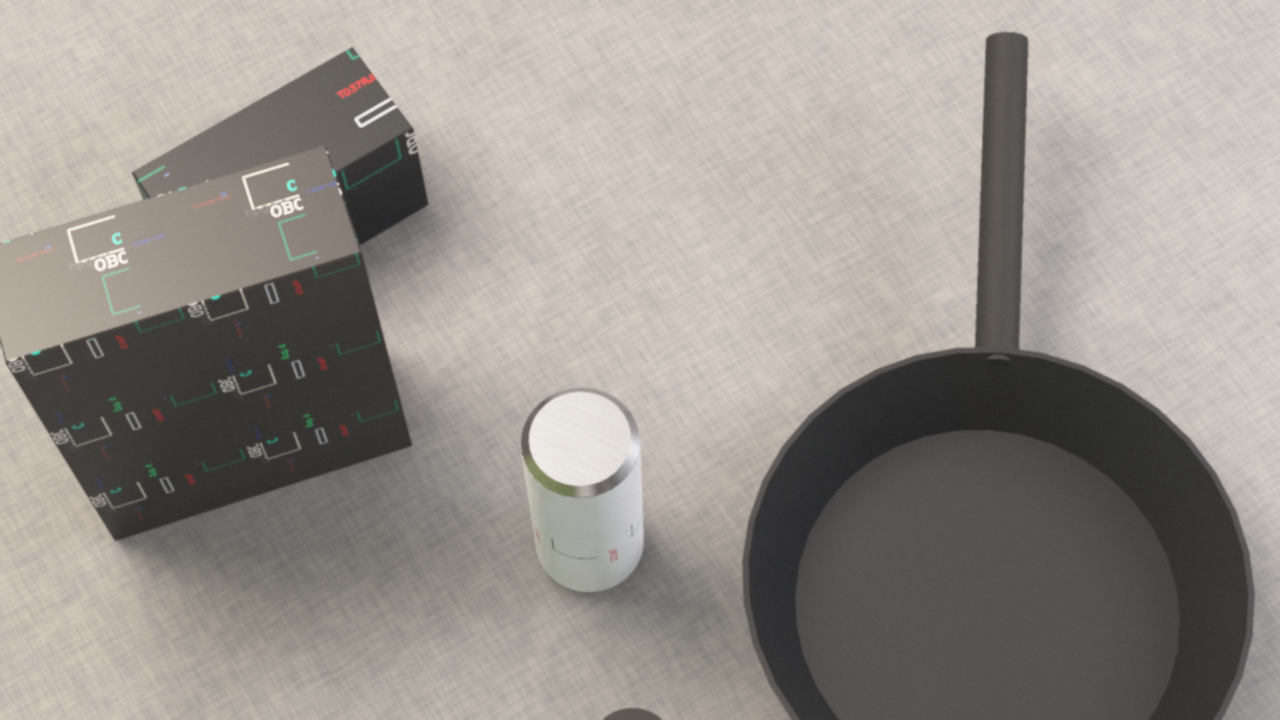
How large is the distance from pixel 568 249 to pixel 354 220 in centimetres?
11.3

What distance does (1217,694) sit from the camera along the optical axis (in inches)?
42.73

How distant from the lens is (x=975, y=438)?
46.43 inches

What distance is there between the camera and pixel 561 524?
3.506 ft

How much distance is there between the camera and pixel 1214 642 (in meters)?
1.11

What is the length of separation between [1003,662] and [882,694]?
0.06 meters

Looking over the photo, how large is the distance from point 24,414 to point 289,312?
244 mm

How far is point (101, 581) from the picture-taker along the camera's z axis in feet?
3.80

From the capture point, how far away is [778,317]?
1.21 m

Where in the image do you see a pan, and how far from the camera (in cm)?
[996,523], 116.0 cm

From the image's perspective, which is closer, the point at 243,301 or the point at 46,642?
the point at 243,301

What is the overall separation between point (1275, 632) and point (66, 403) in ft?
1.90

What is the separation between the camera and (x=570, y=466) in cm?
103.5

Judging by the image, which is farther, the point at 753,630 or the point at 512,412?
the point at 512,412

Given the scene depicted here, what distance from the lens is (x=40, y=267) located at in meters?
0.99

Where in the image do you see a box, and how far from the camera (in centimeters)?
(203, 343), 101.8 centimeters

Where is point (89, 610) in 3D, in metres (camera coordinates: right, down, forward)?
(-0.270, 0.123, 1.152)

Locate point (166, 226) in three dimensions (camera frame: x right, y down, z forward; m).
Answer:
(-0.202, -0.057, 1.001)

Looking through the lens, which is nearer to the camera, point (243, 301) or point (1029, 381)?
point (243, 301)
